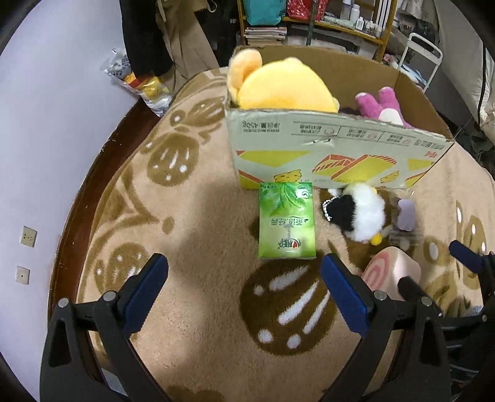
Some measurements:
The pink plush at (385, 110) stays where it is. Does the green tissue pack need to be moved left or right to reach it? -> Right.
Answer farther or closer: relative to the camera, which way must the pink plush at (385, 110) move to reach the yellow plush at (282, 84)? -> Closer.
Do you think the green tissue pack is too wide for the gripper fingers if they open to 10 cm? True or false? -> False.
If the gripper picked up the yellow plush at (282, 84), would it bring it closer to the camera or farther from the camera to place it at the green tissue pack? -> Farther.
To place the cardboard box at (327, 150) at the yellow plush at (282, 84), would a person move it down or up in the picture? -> Up.
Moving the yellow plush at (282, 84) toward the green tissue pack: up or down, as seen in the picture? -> Down.
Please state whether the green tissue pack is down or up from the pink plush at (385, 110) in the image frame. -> Down.
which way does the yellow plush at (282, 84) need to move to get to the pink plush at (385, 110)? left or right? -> Right.
